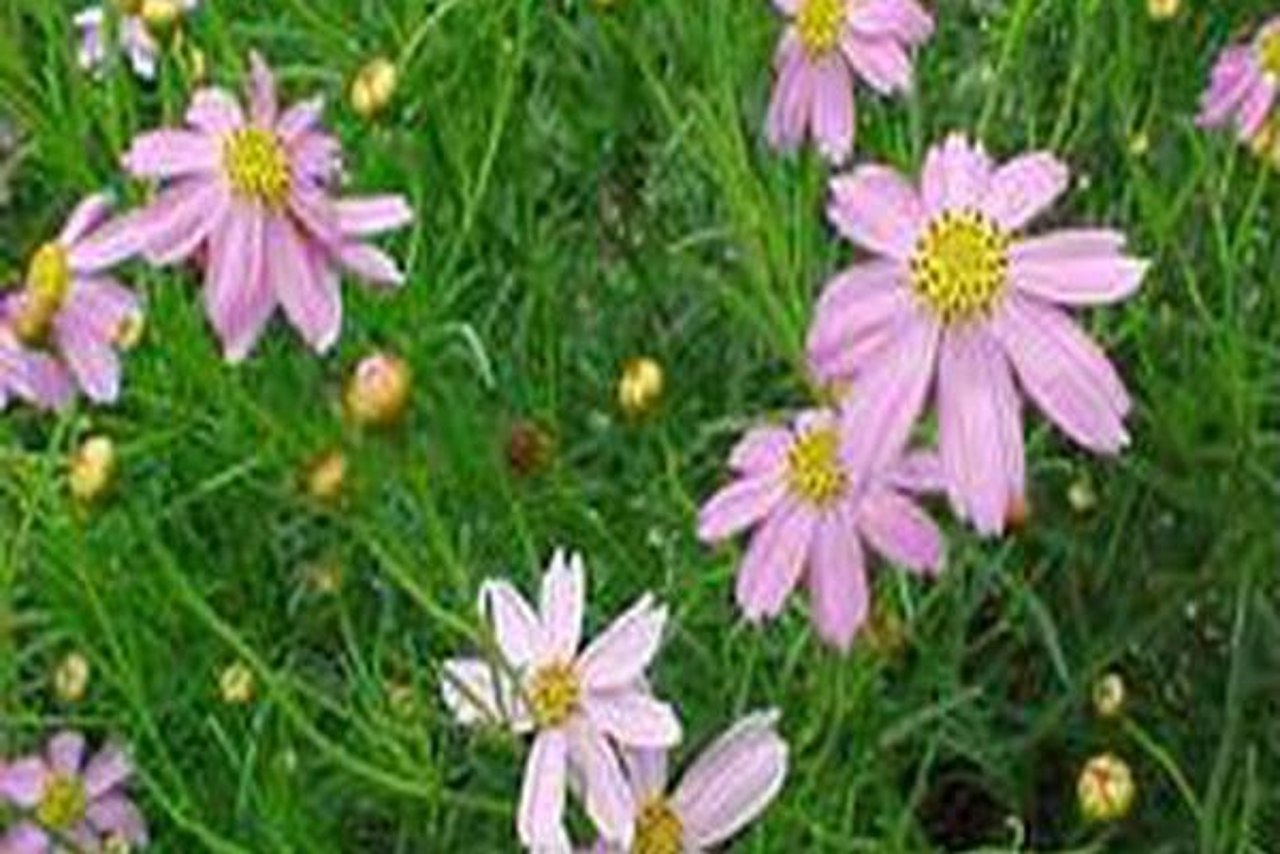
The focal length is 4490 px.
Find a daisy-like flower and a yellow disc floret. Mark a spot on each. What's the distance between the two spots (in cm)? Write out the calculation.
Daisy-like flower: at (971, 319), depth ≈ 28.8 cm
Yellow disc floret: at (961, 265), depth ≈ 28.7 cm
Offset across the image ≈ 0.3 cm
Depth offset = 28.8 − 28.7 = 0.1 cm
Straight-line distance = √(offset across the image² + depth offset²) = √(0.3² + 0.1²) = 0.3 cm
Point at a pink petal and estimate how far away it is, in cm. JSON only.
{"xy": [980, 430], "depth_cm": 28.1}
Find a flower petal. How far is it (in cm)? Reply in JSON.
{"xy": [1063, 372], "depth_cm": 28.2}
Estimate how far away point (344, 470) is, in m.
0.31
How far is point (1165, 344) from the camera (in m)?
0.34
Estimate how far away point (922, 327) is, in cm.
28.7
